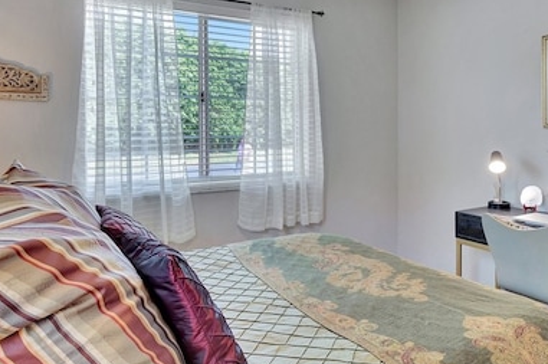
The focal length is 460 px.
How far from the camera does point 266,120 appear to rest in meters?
3.44

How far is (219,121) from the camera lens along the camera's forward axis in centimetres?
339

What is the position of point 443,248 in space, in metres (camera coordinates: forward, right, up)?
(3.72, 1.38, -0.53)

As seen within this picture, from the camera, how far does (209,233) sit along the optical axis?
11.1ft

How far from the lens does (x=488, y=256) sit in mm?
3369

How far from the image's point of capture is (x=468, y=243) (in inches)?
118

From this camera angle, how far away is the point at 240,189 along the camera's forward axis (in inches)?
135

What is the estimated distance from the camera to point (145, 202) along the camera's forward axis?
10.2 feet

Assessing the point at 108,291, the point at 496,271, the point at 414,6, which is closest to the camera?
the point at 108,291

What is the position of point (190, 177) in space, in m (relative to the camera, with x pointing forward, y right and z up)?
(3.32, -0.59, 0.04)

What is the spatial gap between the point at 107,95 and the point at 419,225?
8.82 ft

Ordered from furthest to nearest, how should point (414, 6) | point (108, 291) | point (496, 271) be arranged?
point (414, 6), point (496, 271), point (108, 291)

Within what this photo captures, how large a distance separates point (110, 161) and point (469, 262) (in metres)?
2.71

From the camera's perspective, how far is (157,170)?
309 cm

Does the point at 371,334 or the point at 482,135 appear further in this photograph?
the point at 482,135

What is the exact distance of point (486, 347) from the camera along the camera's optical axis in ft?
4.30

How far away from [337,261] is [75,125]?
1872 millimetres

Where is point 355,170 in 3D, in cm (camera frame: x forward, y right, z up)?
(393, 71, 10)

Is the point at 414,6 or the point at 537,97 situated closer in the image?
the point at 537,97

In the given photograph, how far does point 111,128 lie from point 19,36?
0.75m

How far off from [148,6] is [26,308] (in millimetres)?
2530

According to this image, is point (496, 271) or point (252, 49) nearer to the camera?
point (496, 271)

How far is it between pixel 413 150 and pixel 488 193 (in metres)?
0.81
